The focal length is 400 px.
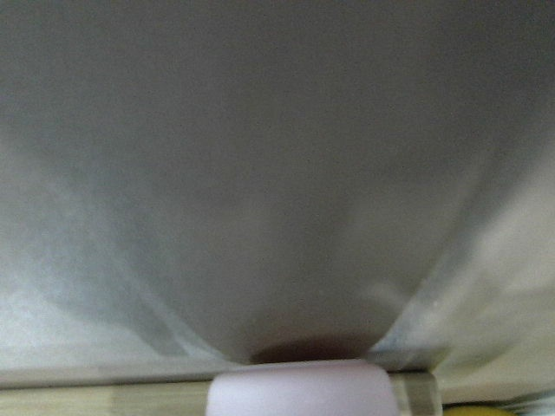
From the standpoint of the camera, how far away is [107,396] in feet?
0.54

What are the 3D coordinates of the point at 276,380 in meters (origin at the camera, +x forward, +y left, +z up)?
(0.104, 0.001, -0.045)

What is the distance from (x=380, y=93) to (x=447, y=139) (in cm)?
1.4

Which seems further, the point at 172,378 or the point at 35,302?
the point at 172,378

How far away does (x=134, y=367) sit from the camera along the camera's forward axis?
147mm

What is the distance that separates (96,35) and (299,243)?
49mm

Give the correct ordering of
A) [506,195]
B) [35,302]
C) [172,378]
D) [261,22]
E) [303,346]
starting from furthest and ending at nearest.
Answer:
[172,378] > [303,346] > [35,302] > [506,195] > [261,22]

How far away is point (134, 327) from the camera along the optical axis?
0.11 meters

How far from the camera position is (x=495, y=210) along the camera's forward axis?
0.07 metres

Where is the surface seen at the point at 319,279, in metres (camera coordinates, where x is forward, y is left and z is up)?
(0.092, -0.009, -0.017)

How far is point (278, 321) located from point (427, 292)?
0.04 metres

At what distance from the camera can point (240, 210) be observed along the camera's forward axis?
6.9 centimetres

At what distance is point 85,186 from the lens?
0.209 feet

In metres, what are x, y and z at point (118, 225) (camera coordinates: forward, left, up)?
(0.072, 0.029, -0.003)

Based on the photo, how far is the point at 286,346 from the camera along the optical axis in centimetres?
13.1

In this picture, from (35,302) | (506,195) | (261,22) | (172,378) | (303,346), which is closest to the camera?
(261,22)

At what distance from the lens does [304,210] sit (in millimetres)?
70

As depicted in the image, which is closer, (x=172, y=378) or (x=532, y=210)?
(x=532, y=210)

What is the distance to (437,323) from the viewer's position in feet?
0.39

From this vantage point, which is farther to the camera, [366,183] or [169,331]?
[169,331]

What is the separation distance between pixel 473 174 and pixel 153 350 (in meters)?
0.11

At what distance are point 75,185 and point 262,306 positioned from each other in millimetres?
57

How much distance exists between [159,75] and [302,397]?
0.08 m
